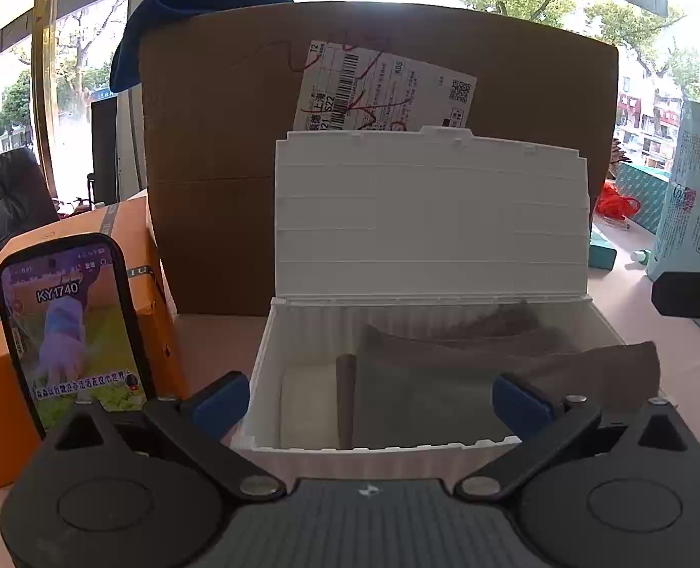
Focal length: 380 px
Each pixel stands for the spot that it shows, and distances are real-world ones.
* **the point at (234, 44) / the point at (210, 22) distance:** 3 centimeters
* **open white box pixel:** (317, 341)
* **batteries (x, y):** not found
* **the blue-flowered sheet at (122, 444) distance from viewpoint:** no blue-flowered sheet in this image
